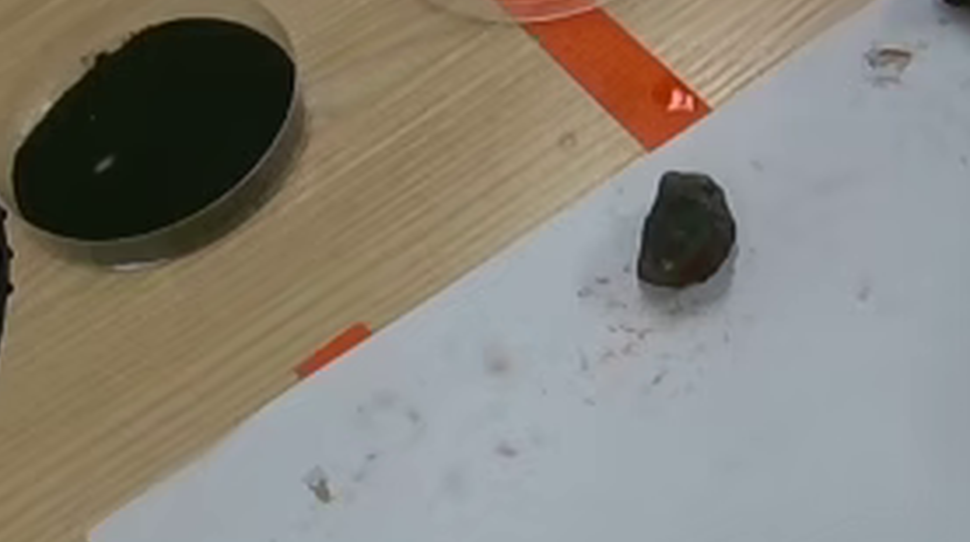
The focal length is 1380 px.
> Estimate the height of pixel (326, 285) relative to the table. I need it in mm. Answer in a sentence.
It's 0 millimetres up.
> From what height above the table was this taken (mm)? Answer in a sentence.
The camera is at 277 millimetres.
